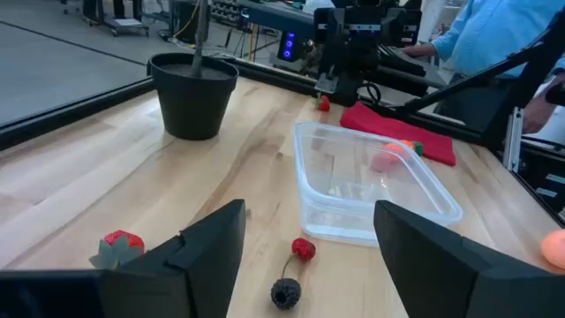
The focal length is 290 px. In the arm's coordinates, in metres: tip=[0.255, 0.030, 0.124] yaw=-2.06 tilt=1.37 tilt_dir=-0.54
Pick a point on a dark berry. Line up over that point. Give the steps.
Dark berry: at (285, 291)
Spot straight below the gripper: below the image
Gap right in the image ≈ 0.018 m
Gap up in the image ≈ 0.057 m
Image right, in the arm's axes = (cos(yaw), sin(yaw)) = (cos(-2.06), sin(-2.06)) = (-0.470, -0.883)
Image up, in the arm's axes = (-sin(yaw), cos(yaw)) = (0.883, -0.470)
Move = gap right × image right + gap up × image up = 0.018 × (-0.470, -0.883) + 0.057 × (0.883, -0.470) = (0.042, -0.043) m
Goal = tip + move = (0.255, 0.030) + (0.042, -0.043) = (0.297, -0.013) m
Distance to move = √(0.042² + (-0.043)²) = 0.060 m
Lined up already (within 0.02 m)? 0.060 ≥ 0.02, so no
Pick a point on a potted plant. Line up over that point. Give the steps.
Potted plant: at (195, 79)
Spot straight below the gripper: below the image
Gap right in the image ≈ -0.116 m
Gap up in the image ≈ 0.277 m
Image right, in the arm's axes = (cos(yaw), sin(yaw)) = (cos(-2.06), sin(-2.06)) = (-0.470, -0.883)
Image up, in the arm's axes = (-sin(yaw), cos(yaw)) = (0.883, -0.470)
Move = gap right × image right + gap up × image up = -0.116 × (-0.470, -0.883) + 0.277 × (0.883, -0.470) = (0.299, -0.028) m
Goal = tip + move = (0.255, 0.030) + (0.299, -0.028) = (0.554, 0.002) m
Distance to move = √(0.299² + (-0.028)²) = 0.300 m
Lined up already (within 0.02 m)? 0.300 ≥ 0.02, so no
